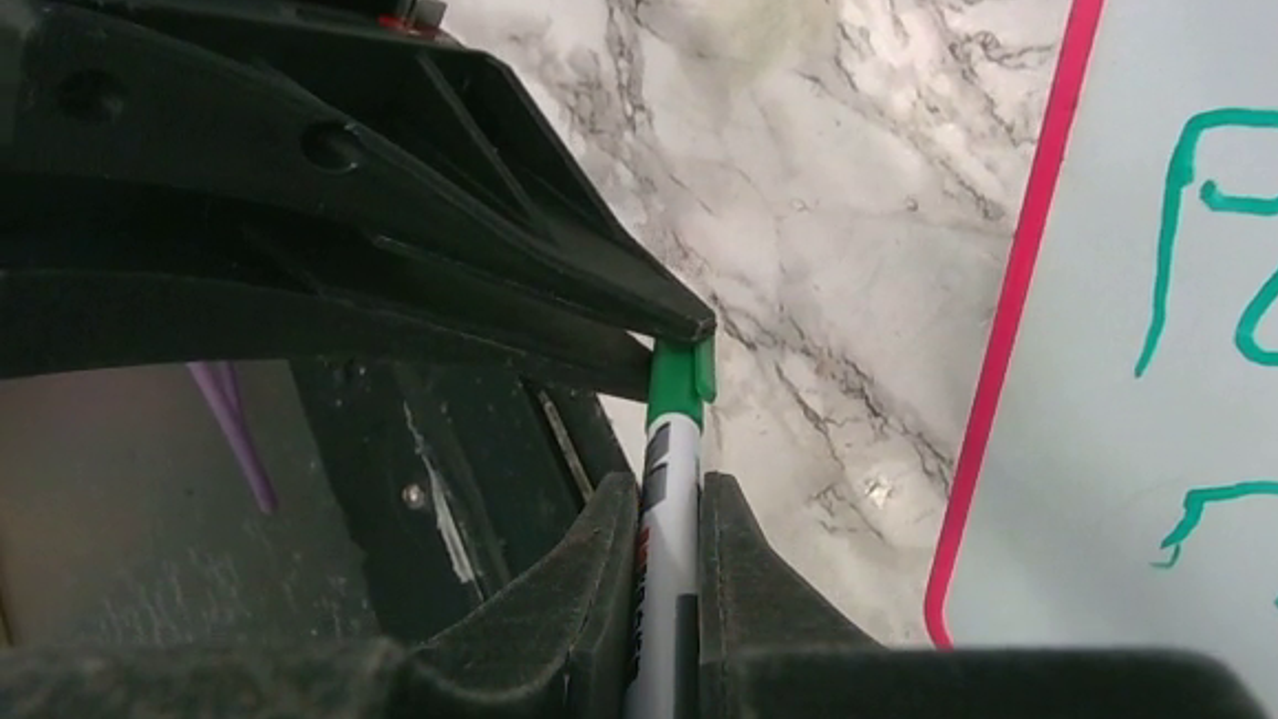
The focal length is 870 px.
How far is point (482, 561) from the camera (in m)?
0.386
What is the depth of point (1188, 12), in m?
0.164
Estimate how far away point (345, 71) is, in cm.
16.0
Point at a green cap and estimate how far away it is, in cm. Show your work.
Position in the image: (685, 369)
Opposite edges: (651, 379), (713, 381)
Apparent size = √((713 - 651)² + (381 - 379)²) = 62 px
True size ≈ 1.3 cm
Distance from the camera = focal length × true size / apparent size = 870 × 1.3 / 62 = 18.2 cm
